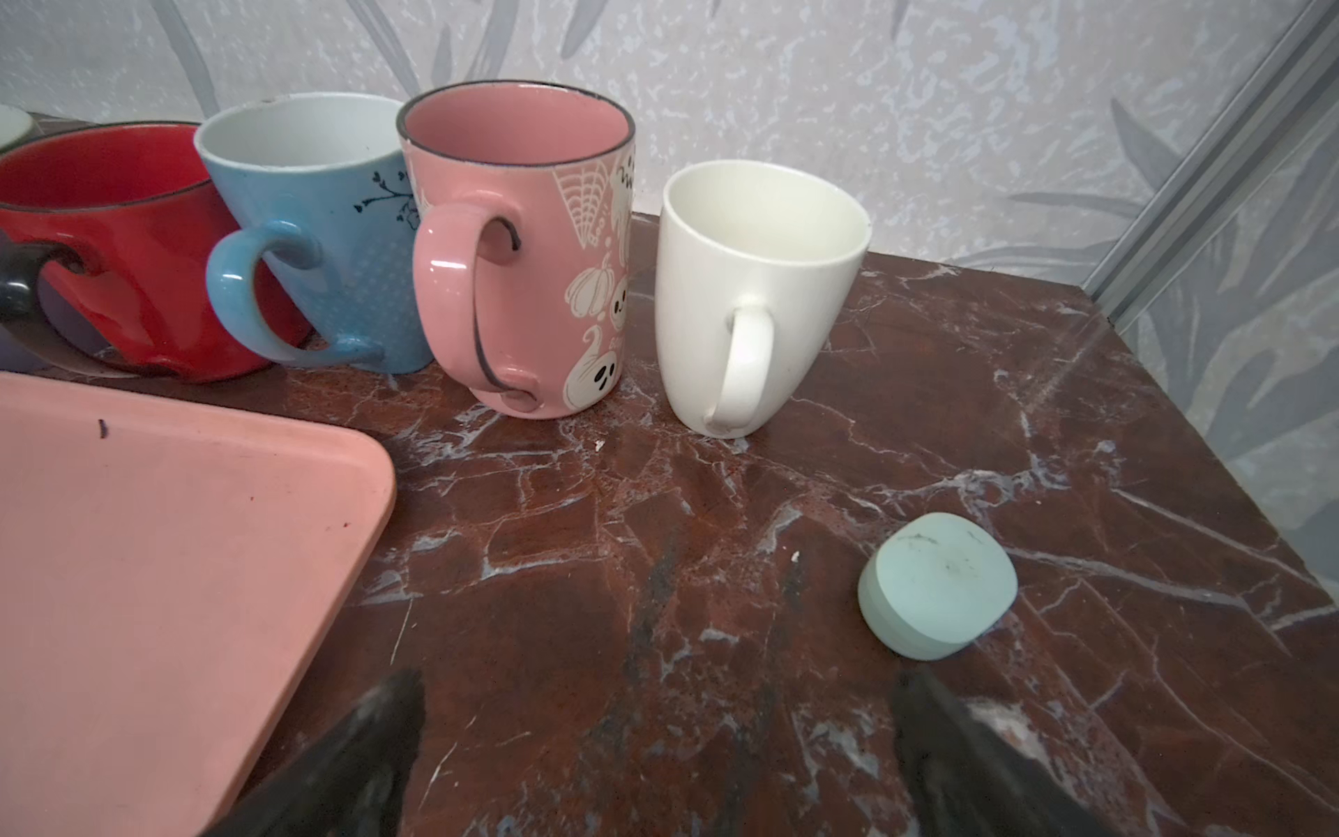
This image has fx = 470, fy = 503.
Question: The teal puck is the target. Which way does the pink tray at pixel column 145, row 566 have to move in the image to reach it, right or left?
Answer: right

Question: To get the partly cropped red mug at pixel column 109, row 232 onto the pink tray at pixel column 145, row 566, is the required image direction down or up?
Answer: down

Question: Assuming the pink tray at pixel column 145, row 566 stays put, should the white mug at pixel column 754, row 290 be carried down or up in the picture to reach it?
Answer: down

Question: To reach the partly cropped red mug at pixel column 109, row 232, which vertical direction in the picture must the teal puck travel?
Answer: up

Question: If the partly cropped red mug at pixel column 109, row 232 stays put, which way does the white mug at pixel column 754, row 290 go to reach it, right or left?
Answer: left

